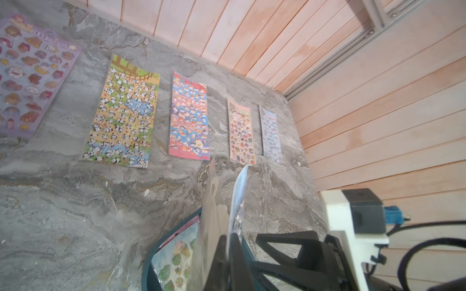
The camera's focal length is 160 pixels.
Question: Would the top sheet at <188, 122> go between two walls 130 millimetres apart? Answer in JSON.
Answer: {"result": true}

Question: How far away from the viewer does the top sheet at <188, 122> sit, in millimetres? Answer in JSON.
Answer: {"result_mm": 395}

